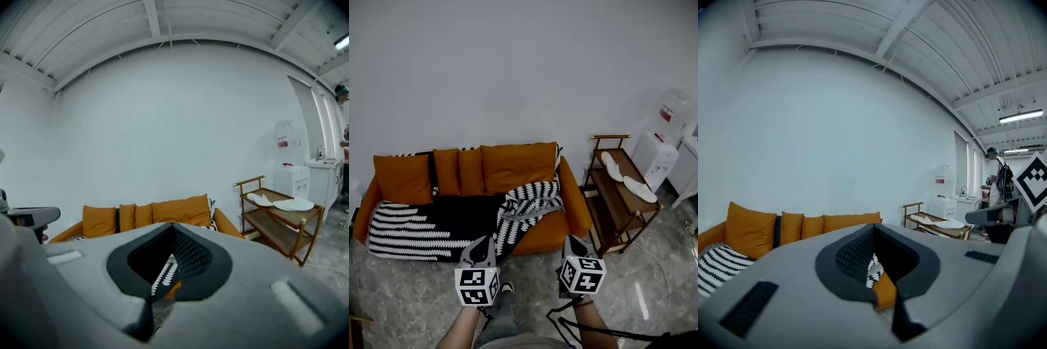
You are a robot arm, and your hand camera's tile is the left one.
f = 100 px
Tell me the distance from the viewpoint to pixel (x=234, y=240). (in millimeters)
67mm
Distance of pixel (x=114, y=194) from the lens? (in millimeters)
1014mm
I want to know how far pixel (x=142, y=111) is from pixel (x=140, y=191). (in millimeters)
829mm
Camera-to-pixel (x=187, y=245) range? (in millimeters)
79mm
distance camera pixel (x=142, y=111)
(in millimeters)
937mm
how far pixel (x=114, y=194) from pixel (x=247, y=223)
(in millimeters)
1537mm
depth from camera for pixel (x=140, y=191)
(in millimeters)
1007mm
